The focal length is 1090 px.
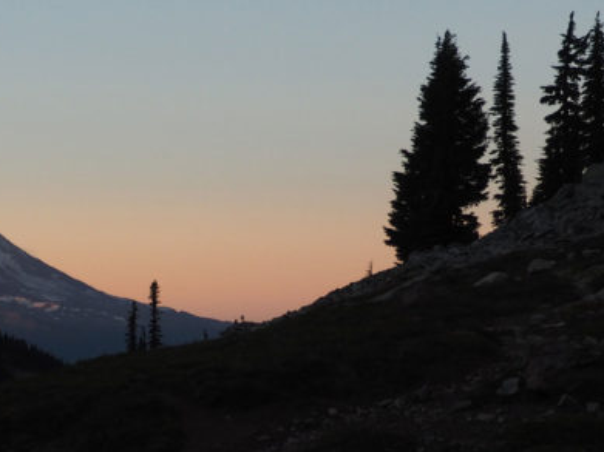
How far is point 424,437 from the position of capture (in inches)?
839

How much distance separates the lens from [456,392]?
936 inches

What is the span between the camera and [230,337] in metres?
42.6

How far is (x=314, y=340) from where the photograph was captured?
102ft

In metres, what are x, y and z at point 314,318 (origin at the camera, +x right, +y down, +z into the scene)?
(0.40, 3.32, 39.45)

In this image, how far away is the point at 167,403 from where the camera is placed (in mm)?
26343

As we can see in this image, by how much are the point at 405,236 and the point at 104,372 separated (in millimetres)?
38771

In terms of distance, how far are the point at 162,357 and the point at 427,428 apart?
1570 centimetres

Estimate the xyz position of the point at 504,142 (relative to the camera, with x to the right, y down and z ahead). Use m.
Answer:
(13.49, -5.51, 79.12)

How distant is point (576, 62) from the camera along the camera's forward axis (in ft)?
261

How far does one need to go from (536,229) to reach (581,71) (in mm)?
29168

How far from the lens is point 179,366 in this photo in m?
31.2

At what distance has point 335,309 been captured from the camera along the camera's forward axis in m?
41.0

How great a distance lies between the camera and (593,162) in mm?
78466

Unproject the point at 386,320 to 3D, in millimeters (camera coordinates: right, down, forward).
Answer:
(2400, 2759, 32420)
